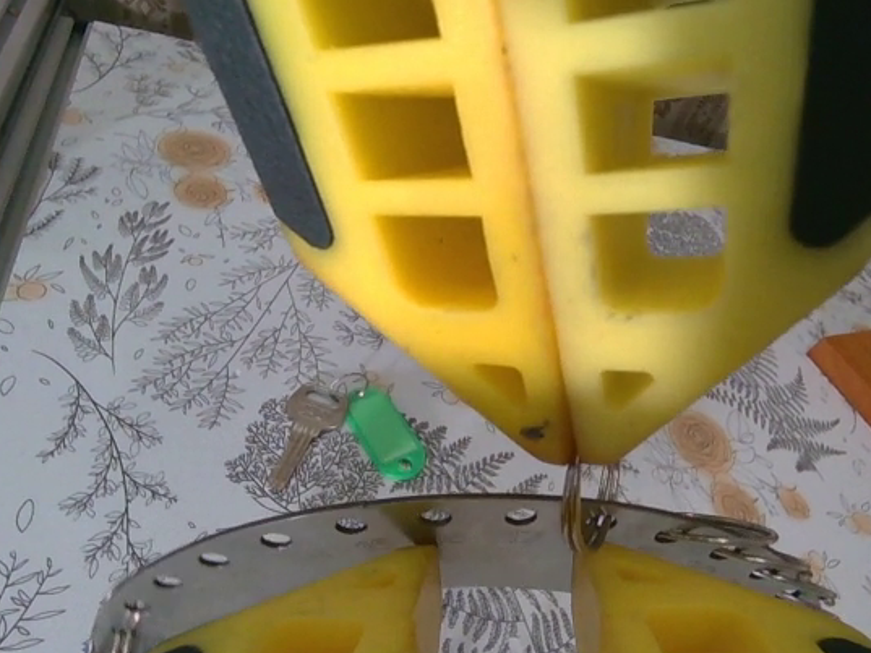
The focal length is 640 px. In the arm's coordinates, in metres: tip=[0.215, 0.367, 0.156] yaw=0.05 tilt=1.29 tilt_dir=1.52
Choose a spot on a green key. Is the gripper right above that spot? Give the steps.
Green key: pixel (381, 435)
Going straight down, the gripper lands at: (507, 574)
Offset right in the image: about -0.005 m
Offset up in the image: about 0.125 m
Image right, in the arm's axes = (cos(yaw), sin(yaw)) = (cos(0.05), sin(0.05)) = (0.999, 0.050)
Image up, in the arm's axes = (-sin(yaw), cos(yaw)) = (-0.050, 0.999)
Move = offset right * image right + offset up * image up = -0.005 * (0.999, 0.050) + 0.125 * (-0.050, 0.999) = (-0.011, 0.125) m
Target = tip + move = (0.215, 0.367) + (-0.011, 0.125) = (0.204, 0.492) m
Length of the move = sqrt((-0.011)^2 + 0.125^2) = 0.125 m
Lined up (within 0.02 m)? 0.125 >= 0.02, so no
